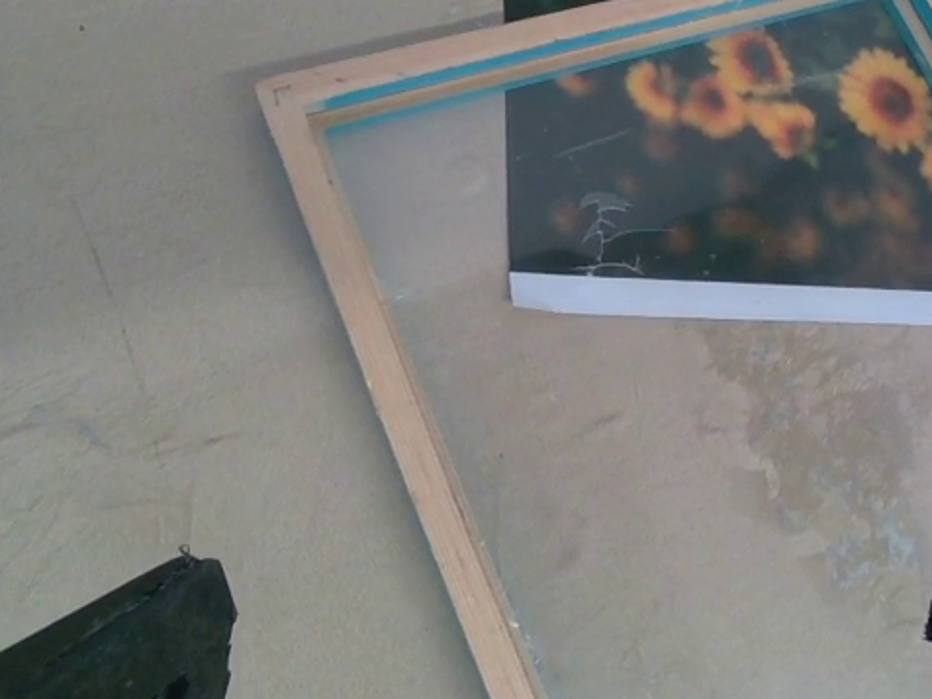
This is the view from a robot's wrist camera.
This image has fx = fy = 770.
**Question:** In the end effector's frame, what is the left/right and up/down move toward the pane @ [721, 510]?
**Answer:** Move the gripper 2.2 inches right and 4.9 inches down.

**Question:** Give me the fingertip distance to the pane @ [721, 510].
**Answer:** Around 8.6 inches, I'd say.

